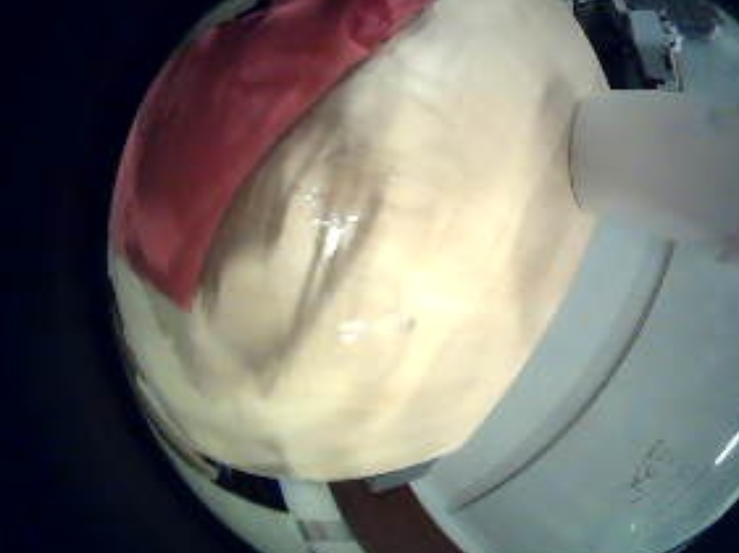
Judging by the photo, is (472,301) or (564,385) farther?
(564,385)

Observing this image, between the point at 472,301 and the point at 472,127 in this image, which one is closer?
the point at 472,127

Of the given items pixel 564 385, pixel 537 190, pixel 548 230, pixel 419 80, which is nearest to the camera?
pixel 419 80

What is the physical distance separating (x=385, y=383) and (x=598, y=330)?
2.347 ft

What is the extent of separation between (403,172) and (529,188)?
116 millimetres

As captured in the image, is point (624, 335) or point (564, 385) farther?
point (564, 385)

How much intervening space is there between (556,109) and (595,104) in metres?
0.052

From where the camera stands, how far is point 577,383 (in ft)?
1.219

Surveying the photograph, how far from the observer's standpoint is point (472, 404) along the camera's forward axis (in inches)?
9.95

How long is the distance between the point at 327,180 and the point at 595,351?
0.814 meters

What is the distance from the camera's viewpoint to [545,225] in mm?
138

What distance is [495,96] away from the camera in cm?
8.2

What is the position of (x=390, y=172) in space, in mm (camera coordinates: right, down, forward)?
(8, -57, 103)

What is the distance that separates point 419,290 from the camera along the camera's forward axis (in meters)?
0.140

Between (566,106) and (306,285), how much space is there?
276 millimetres

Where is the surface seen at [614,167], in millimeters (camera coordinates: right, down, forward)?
(195, -95, 60)

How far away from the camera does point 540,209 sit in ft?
0.421

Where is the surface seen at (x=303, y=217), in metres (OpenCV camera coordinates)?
(-0.036, -0.029, 0.107)

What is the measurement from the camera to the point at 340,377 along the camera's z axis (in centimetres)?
16.1

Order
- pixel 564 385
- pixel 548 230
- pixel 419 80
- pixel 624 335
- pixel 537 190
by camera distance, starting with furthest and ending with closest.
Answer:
1. pixel 564 385
2. pixel 624 335
3. pixel 548 230
4. pixel 537 190
5. pixel 419 80

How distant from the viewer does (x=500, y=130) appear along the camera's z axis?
94mm

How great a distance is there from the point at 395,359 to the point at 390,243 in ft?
0.327

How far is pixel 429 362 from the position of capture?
177mm
